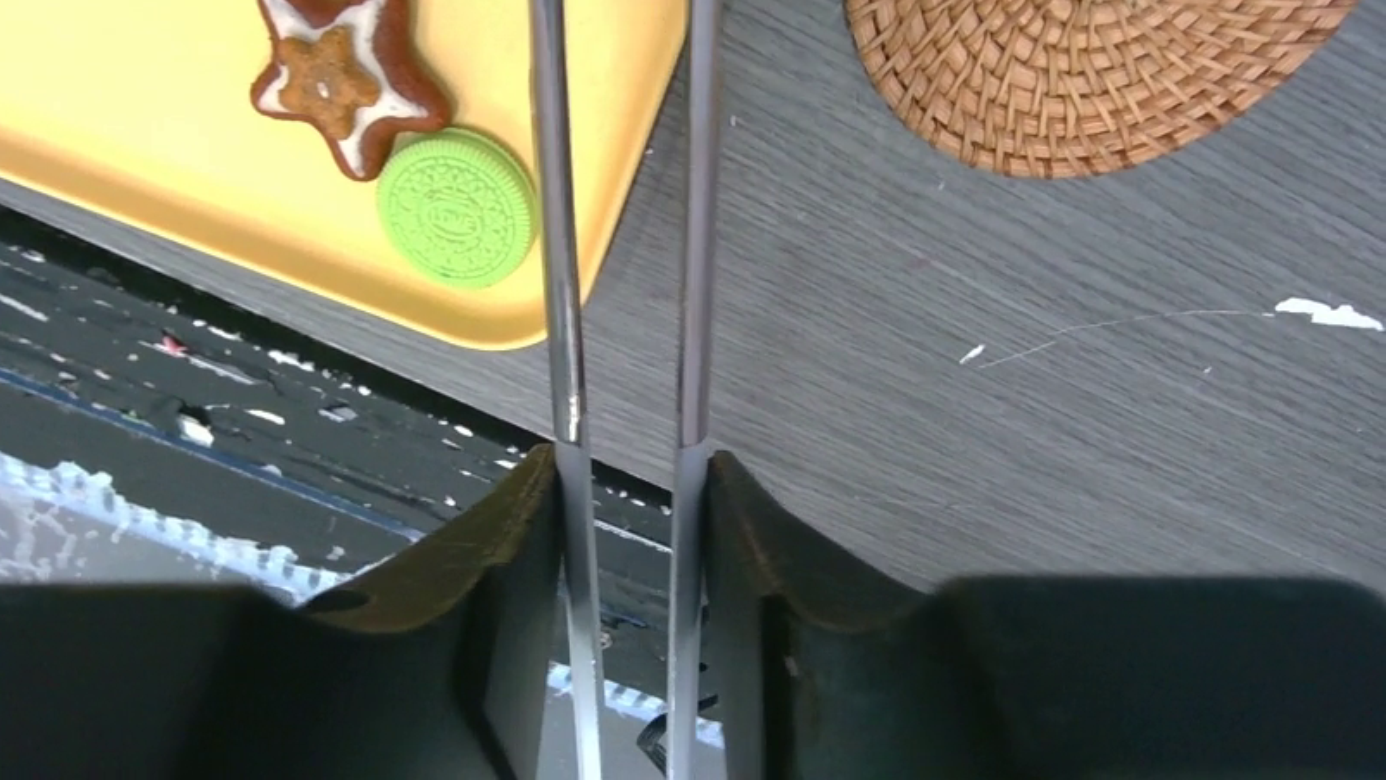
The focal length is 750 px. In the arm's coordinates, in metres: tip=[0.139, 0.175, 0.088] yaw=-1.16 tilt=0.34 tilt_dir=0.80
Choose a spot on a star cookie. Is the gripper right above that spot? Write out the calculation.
Star cookie: at (349, 73)
Where the gripper would land: (670, 287)
Offset right in the picture ≈ -0.076 m
Offset up in the picture ≈ 0.061 m
Picture right, in the arm's axes = (cos(yaw), sin(yaw)) = (cos(-1.16), sin(-1.16)) = (0.399, -0.917)
Picture up, in the arm's axes = (-sin(yaw), cos(yaw)) = (0.917, 0.399)
Move = offset right × picture right + offset up × picture up = -0.076 × (0.399, -0.917) + 0.061 × (0.917, 0.399) = (0.026, 0.094) m
Goal = tip + move = (0.139, 0.175) + (0.026, 0.094) = (0.165, 0.269) m
Length of the move = √(0.026² + 0.094²) = 0.098 m
Lined up (within 0.02 m)? 0.098 ≥ 0.02, so no
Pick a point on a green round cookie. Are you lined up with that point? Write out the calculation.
Green round cookie: at (459, 209)
Where the gripper would land: (670, 287)
Offset right in the picture ≈ -0.056 m
Offset up in the picture ≈ 0.026 m
Picture right, in the arm's axes = (cos(yaw), sin(yaw)) = (cos(-1.16), sin(-1.16)) = (0.399, -0.917)
Picture up, in the arm's axes = (-sin(yaw), cos(yaw)) = (0.917, 0.399)
Move = offset right × picture right + offset up × picture up = -0.056 × (0.399, -0.917) + 0.026 × (0.917, 0.399) = (0.001, 0.062) m
Goal = tip + move = (0.139, 0.175) + (0.001, 0.062) = (0.140, 0.237) m
Length of the move = √(0.001² + 0.062²) = 0.062 m
Lined up (within 0.02 m)? 0.062 ≥ 0.02, so no
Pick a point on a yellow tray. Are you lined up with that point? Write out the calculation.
Yellow tray: at (97, 178)
Where the gripper would land: (670, 287)
Offset right in the picture ≈ -0.169 m
Offset up in the picture ≈ 0.029 m
Picture right, in the arm's axes = (cos(yaw), sin(yaw)) = (cos(-1.16), sin(-1.16)) = (0.399, -0.917)
Picture up, in the arm's axes = (-sin(yaw), cos(yaw)) = (0.917, 0.399)
Move = offset right × picture right + offset up × picture up = -0.169 × (0.399, -0.917) + 0.029 × (0.917, 0.399) = (-0.041, 0.167) m
Goal = tip + move = (0.139, 0.175) + (-0.041, 0.167) = (0.098, 0.342) m
Length of the move = √((-0.041)² + 0.167²) = 0.172 m
Lined up (within 0.02 m)? 0.172 ≥ 0.02, so no
